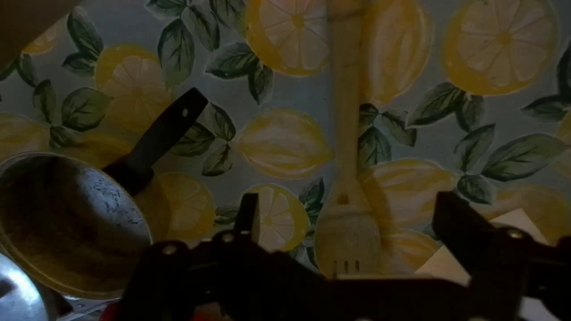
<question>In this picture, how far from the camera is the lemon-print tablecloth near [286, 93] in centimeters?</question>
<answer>27.7 cm.</answer>
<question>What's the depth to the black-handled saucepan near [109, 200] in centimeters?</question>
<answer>34.9 cm.</answer>
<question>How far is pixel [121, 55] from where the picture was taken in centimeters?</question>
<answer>28.6 cm.</answer>
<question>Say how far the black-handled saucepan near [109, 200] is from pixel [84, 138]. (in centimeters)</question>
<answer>7.0 cm.</answer>
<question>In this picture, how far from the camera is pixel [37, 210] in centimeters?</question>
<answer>35.9 cm.</answer>
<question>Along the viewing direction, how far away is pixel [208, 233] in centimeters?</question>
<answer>35.1 cm.</answer>
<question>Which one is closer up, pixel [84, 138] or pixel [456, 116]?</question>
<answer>Pixel [456, 116].</answer>
